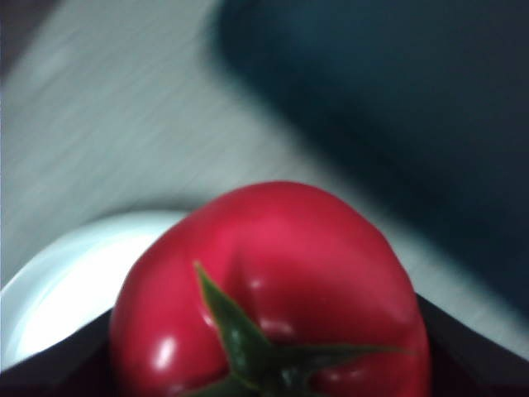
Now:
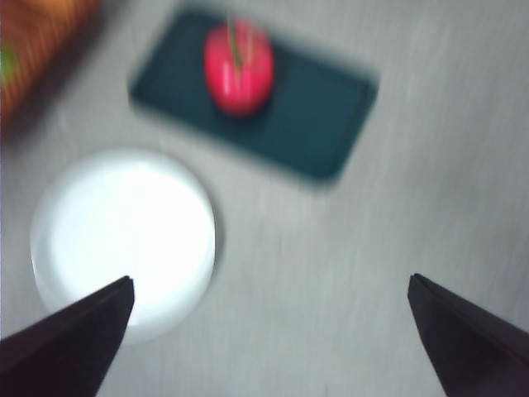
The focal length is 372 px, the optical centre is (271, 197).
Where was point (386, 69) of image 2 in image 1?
out of view
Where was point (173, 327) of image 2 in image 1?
out of view
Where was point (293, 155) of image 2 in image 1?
[517, 282]
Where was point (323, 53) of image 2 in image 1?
out of view
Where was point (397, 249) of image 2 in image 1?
out of view
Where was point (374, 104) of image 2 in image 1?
out of view
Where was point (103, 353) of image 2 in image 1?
on the gripper
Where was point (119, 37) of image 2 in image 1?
out of view
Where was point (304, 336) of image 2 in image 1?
out of view
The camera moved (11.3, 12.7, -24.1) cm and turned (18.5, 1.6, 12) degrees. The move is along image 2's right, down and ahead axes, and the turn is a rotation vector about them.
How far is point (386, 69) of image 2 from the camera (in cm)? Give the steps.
Match in image 1: out of view, so can't triangulate
Estimated depth ~ 45.1 cm
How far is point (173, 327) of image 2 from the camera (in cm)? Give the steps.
Match in image 1: out of view, so can't triangulate
Estimated depth ~ 38.6 cm
